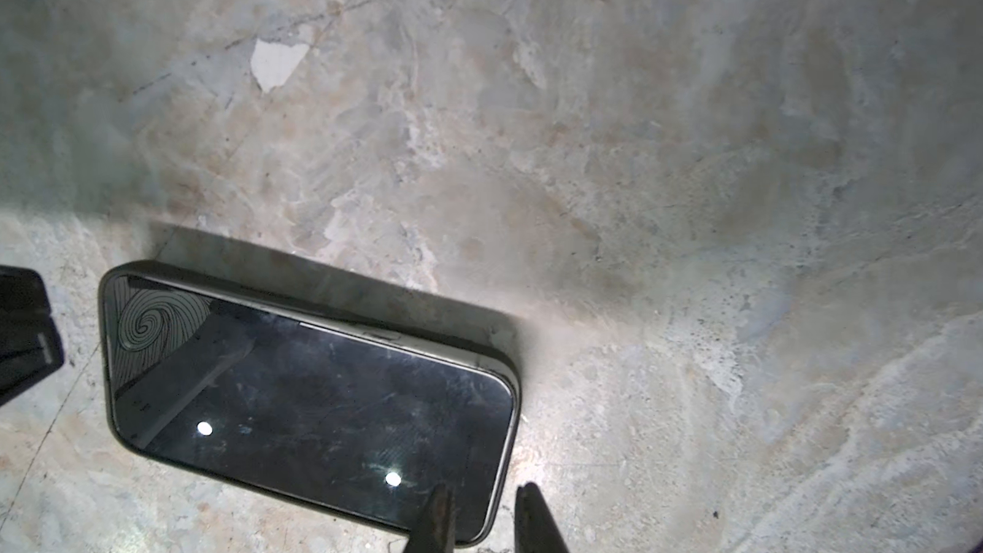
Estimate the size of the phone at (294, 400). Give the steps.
Actual size ≈ 15.3 cm
Edge pixels: (103, 349), (509, 459)
Size in pixels = sqrt((509 - 103)^2 + (459 - 349)^2) = 421 px
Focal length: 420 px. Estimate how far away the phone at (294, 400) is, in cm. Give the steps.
Depth = focal length * actual size / size in pixels = 420 * 15.3 / 421 = 15.3 cm
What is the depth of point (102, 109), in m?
0.147
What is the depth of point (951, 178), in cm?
12.6
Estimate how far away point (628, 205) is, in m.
0.137
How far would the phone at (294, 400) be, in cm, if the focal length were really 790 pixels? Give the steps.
Depth = focal length * actual size / size in pixels = 790 * 15.3 / 421 = 28.7 cm
